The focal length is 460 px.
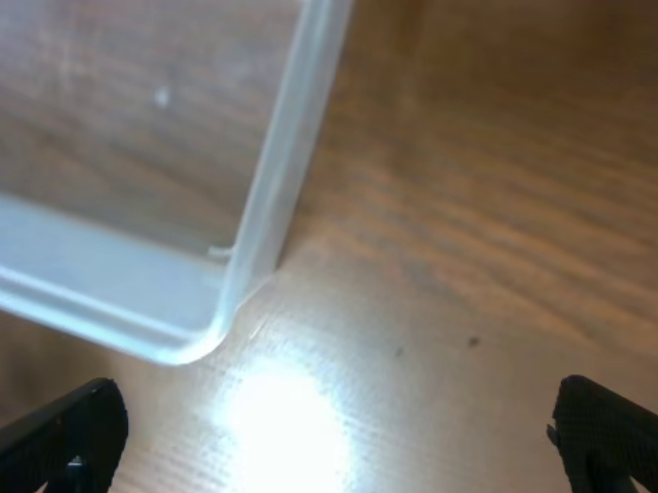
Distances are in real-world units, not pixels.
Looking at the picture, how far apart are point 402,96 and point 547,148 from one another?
75 millimetres

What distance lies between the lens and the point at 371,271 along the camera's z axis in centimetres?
23.7

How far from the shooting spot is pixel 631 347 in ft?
0.725

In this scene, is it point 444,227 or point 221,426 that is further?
point 221,426

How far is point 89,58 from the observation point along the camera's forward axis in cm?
25.1

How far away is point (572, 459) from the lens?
0.089m

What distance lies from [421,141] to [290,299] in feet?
0.347

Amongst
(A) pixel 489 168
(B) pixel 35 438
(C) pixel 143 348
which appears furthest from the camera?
(A) pixel 489 168

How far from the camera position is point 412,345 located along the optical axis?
237 mm

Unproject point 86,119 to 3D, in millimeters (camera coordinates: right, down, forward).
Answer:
(-135, -71, 253)

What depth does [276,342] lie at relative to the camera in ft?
0.813

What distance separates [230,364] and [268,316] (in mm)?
36

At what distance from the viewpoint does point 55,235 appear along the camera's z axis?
9.97 inches

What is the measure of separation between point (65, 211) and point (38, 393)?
112 mm

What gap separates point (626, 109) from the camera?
212 mm

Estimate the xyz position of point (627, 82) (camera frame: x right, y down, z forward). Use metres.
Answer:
(0.140, -0.077, 0.212)

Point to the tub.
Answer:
(279, 179)

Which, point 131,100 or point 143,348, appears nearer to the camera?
point 143,348
